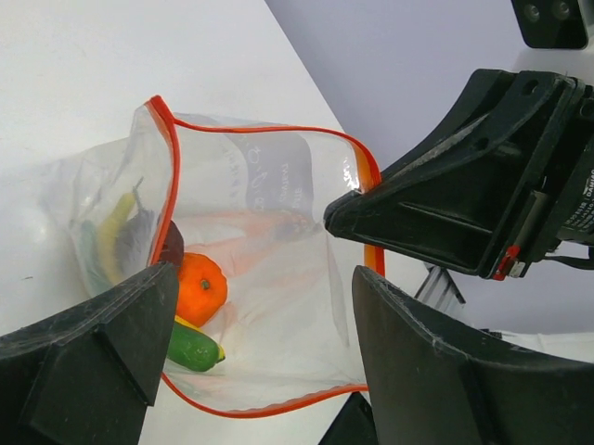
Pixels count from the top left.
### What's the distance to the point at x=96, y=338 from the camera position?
83 mm

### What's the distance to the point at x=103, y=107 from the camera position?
424 mm

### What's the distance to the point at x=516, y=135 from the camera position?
196 mm

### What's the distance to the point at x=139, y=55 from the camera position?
489 mm

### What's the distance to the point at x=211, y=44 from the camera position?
596 mm

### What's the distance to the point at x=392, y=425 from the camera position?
96 mm

